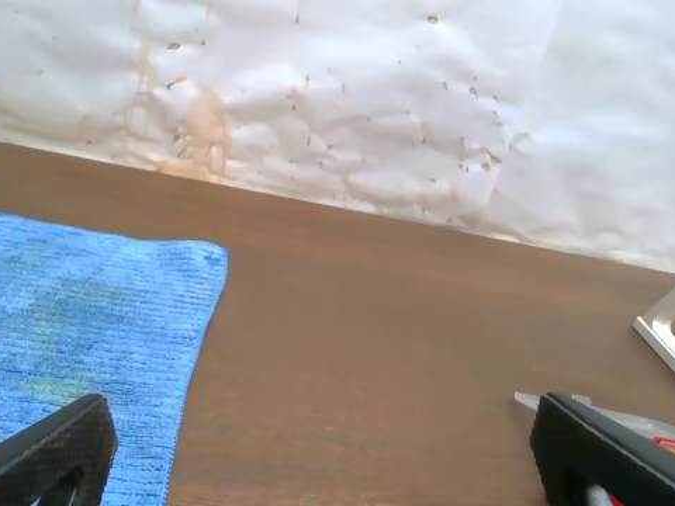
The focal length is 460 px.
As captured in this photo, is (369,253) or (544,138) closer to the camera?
(369,253)

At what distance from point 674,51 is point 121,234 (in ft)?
2.223

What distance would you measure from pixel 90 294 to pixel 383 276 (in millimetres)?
286

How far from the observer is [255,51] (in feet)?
1.777

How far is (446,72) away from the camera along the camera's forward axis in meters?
0.565

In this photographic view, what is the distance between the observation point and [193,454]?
263mm

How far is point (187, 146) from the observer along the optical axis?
58.5 centimetres

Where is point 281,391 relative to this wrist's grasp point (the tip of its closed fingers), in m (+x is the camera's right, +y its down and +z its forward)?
(-0.035, 0.063, 0.227)

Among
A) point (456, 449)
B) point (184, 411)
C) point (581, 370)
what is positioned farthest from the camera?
point (581, 370)

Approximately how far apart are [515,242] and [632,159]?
0.183m

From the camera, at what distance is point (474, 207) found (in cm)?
64.7

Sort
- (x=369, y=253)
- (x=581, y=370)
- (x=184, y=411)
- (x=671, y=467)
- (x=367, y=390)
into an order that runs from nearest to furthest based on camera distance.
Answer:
1. (x=671, y=467)
2. (x=184, y=411)
3. (x=367, y=390)
4. (x=581, y=370)
5. (x=369, y=253)

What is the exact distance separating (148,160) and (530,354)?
50.6cm

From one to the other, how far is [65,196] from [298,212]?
268mm

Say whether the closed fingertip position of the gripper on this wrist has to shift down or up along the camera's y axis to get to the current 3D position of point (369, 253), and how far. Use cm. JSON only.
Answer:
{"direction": "up", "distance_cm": 3.5}

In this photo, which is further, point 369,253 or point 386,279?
point 369,253

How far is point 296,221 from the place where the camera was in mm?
562

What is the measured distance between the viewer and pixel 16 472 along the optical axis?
69 mm

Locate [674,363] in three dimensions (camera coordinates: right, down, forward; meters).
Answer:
(0.337, 0.111, 0.472)

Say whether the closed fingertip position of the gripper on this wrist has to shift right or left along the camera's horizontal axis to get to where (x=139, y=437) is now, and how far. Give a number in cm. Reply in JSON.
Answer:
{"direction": "left", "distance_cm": 11.1}

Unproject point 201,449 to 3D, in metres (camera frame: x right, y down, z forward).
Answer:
(-0.081, 0.117, 0.268)

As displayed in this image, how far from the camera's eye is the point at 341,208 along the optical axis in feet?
2.047

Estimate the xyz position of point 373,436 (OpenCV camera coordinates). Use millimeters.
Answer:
(24, 124, 309)

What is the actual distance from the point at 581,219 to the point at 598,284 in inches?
4.17

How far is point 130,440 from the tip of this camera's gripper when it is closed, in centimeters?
21.2

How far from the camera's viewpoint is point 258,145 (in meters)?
0.591
